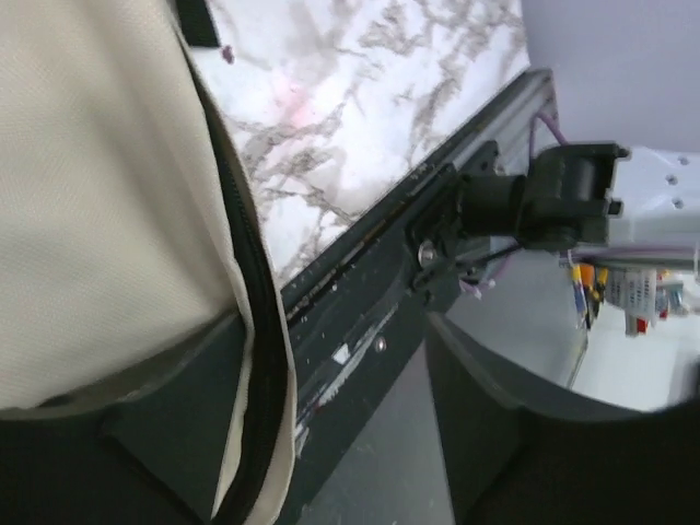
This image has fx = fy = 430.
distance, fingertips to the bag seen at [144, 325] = 2.4 inches.
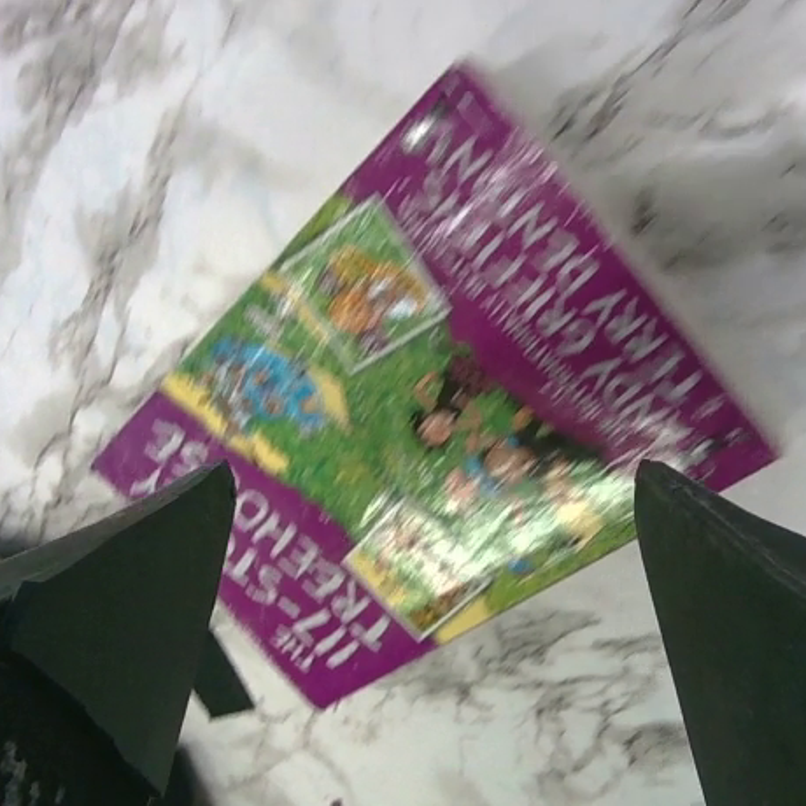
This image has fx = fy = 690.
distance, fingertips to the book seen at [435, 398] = 2.2 inches.
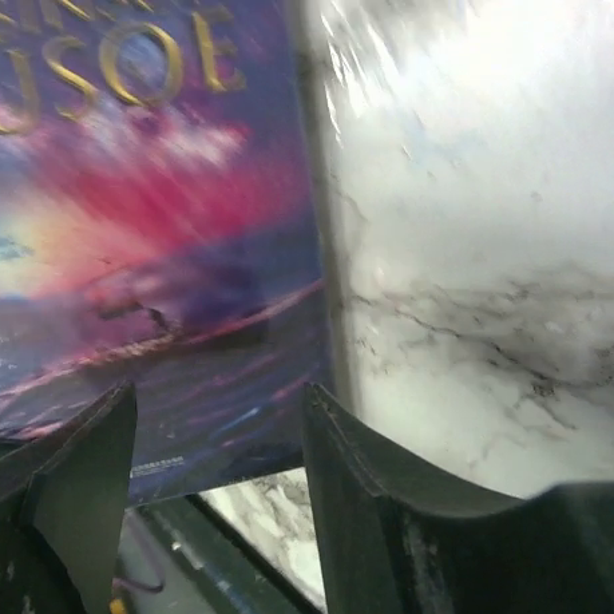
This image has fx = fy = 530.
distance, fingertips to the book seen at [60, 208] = 2.8 inches.
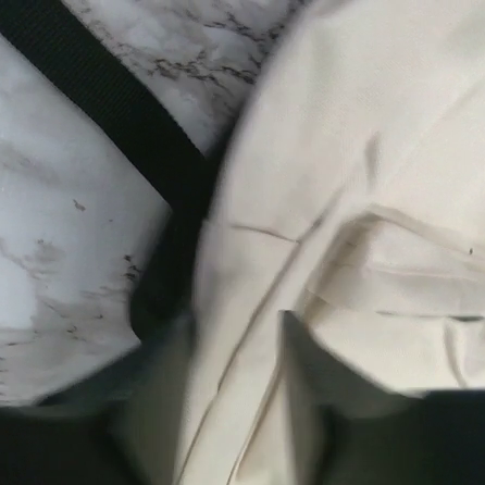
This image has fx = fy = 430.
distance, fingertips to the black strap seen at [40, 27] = 4.7 inches.
